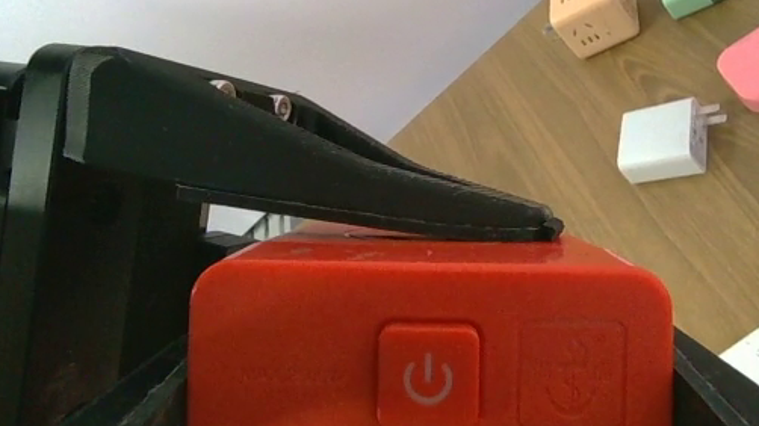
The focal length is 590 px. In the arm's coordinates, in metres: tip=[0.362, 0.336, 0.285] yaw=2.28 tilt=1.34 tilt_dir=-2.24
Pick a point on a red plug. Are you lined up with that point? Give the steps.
Red plug: at (371, 370)
Going straight down, the gripper lands at: (428, 350)
Offset right in the picture: about 0.007 m (measured in the arm's xy plane; from this camera angle, the point appears left of the landing spot)
Offset up in the picture: about -0.014 m
Picture right, in the arm's axes = (cos(yaw), sin(yaw)) = (cos(2.28), sin(2.28)) = (-0.651, 0.759)
Picture up, in the arm's axes = (-sin(yaw), cos(yaw)) = (-0.759, -0.651)
Move = offset right * picture right + offset up * picture up = 0.007 * (-0.651, 0.759) + (-0.014) * (-0.759, -0.651) = (0.006, 0.014) m
Target = tip + move = (0.362, 0.336) + (0.006, 0.014) = (0.368, 0.350) m
Length of the move = sqrt(0.006^2 + 0.014^2) = 0.015 m
Lined up (within 0.02 m)? 0.015 < 0.02, so yes
